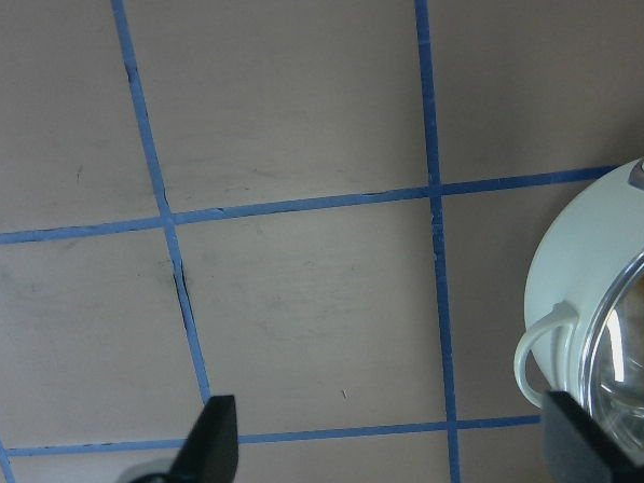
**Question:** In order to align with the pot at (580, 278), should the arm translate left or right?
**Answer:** right

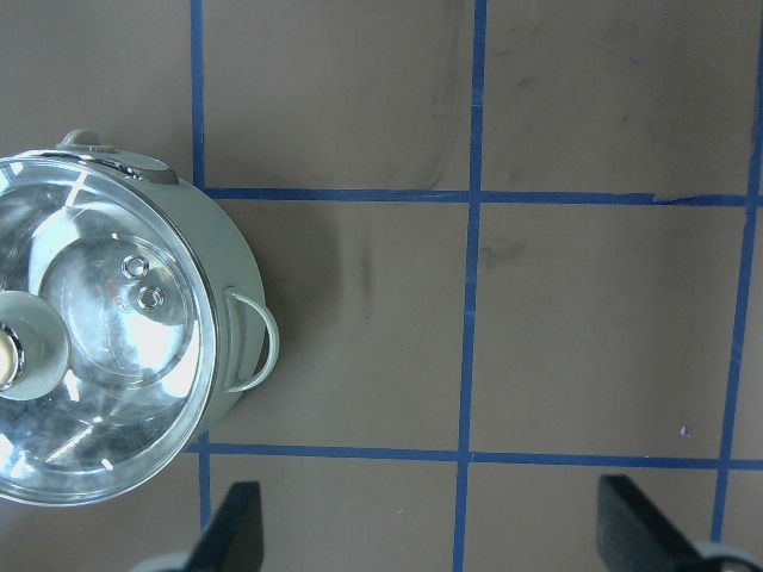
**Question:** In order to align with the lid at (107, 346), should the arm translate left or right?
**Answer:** left

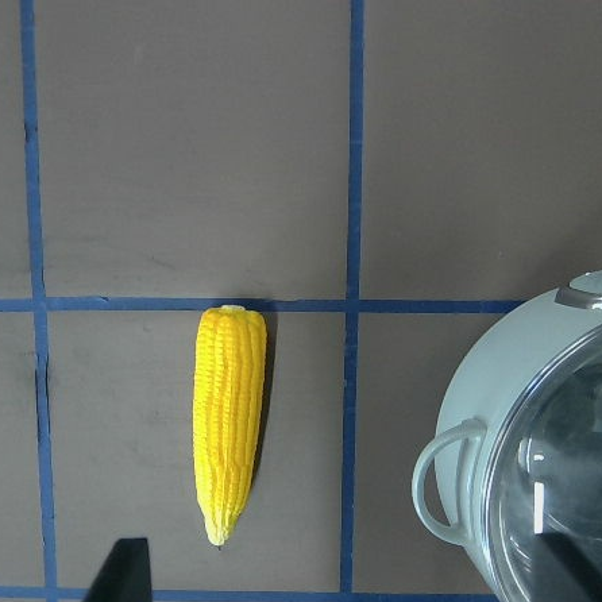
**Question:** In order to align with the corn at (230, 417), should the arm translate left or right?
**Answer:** left

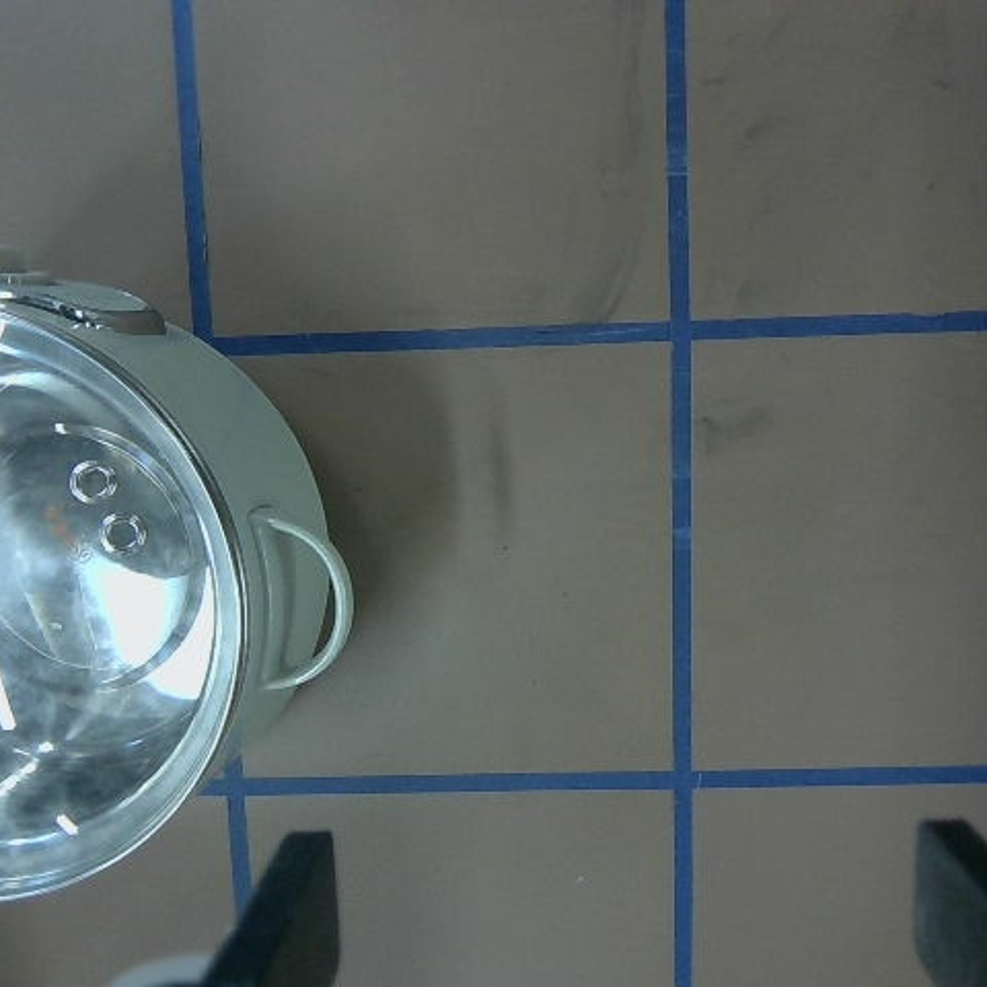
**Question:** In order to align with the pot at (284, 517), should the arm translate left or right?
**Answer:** left

